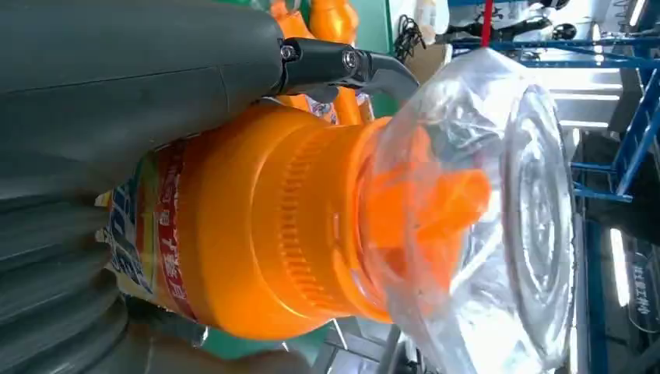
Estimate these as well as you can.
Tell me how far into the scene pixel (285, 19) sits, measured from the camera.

Around 14.8 inches

